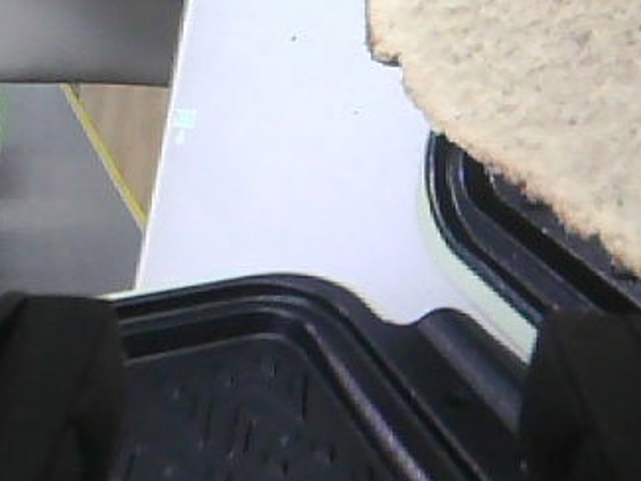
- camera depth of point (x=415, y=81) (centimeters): 25.5
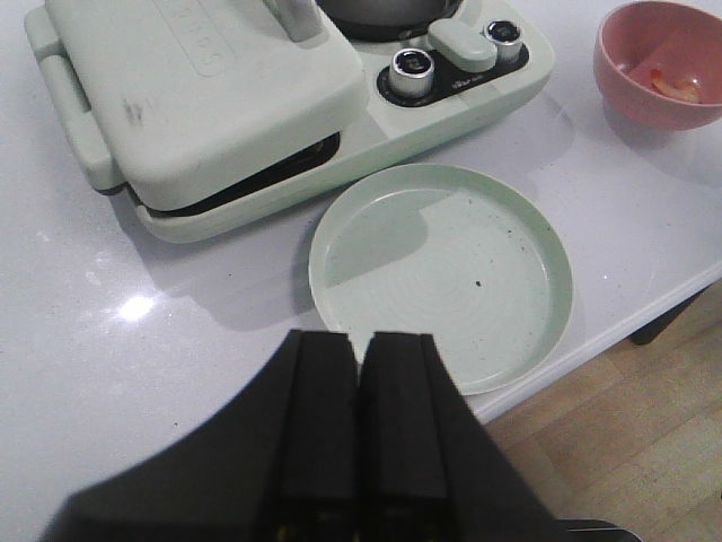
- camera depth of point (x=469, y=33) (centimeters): 40.4
